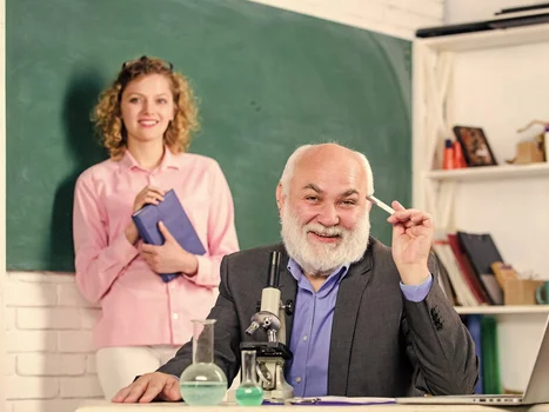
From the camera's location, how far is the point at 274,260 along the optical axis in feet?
11.0

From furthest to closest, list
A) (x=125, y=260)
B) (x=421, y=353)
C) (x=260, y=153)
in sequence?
1. (x=260, y=153)
2. (x=125, y=260)
3. (x=421, y=353)

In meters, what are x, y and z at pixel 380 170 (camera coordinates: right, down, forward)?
(0.54, -0.18, 6.19)

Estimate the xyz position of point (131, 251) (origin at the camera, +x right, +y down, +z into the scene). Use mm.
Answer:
(-566, 179, 4758)

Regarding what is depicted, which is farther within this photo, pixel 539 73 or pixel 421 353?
pixel 539 73

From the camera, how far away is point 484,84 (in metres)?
6.41

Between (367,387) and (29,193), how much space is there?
6.34 feet

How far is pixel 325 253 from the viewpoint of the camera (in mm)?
3548

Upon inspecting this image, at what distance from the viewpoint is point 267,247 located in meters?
3.73

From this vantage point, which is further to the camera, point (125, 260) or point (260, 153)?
point (260, 153)

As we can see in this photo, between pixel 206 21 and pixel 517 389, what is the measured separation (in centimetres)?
242

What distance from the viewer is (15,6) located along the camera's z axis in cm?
474

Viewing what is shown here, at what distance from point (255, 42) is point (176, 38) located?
0.48 metres

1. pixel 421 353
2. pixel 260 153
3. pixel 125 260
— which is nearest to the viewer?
pixel 421 353

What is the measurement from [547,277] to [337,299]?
2.88 meters

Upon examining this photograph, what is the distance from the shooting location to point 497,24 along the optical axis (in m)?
6.10

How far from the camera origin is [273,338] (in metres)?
2.98

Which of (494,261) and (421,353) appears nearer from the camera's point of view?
(421,353)

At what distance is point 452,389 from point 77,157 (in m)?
2.26

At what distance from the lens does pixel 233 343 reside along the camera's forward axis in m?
3.49

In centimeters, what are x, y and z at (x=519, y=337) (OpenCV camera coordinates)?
(125, 67, 614)

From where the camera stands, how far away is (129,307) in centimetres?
476

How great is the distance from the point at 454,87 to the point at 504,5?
51 cm
